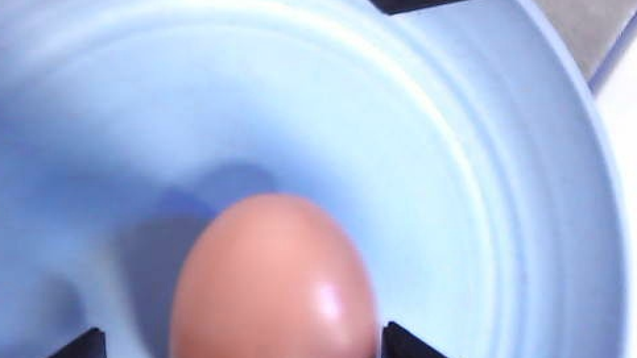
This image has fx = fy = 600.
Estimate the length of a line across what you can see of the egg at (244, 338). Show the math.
Physical span ≈ 4.4 cm
Edges: (170, 338), (377, 338)
Apparent span = 377 - 170 = 207 px
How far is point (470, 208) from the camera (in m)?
0.175
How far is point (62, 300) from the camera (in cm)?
13.5
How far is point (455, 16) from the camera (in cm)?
17.1
